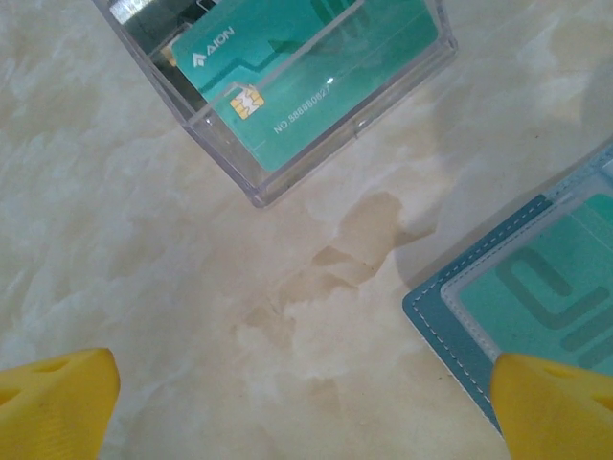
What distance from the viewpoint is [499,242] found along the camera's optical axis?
11.9 centimetres

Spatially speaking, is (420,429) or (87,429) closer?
(87,429)

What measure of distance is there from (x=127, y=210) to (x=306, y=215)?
0.097 meters

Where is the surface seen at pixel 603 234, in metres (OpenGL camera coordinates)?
(0.089, 0.000, -0.109)

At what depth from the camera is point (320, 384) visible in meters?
0.133

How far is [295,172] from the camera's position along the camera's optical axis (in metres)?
0.159

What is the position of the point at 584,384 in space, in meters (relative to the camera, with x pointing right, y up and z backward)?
(0.056, -0.030, -0.073)

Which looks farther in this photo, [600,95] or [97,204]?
[97,204]

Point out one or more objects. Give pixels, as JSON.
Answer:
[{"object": "clear plastic box", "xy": [239, 172]}]

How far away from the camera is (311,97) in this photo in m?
0.143

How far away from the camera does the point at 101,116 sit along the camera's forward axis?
0.220 meters

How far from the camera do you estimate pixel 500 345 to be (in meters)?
0.111

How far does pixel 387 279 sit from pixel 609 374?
0.218ft

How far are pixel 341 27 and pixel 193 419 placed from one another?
15.6 centimetres

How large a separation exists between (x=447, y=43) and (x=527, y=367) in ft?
0.432

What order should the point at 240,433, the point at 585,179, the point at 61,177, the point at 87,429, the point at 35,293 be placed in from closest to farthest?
the point at 87,429 → the point at 585,179 → the point at 240,433 → the point at 35,293 → the point at 61,177

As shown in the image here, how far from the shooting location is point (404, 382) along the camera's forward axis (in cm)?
12.4

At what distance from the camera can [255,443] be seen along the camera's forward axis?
0.135 metres
